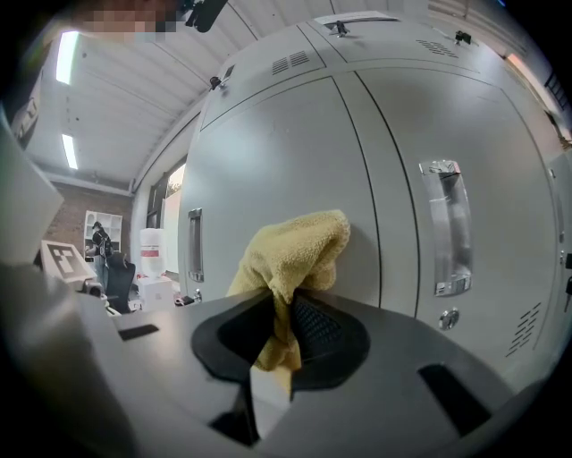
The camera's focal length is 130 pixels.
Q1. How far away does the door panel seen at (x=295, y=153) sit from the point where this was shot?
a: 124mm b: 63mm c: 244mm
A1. a

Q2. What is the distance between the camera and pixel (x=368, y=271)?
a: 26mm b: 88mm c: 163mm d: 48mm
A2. b

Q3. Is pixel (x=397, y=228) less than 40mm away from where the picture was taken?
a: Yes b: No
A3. b

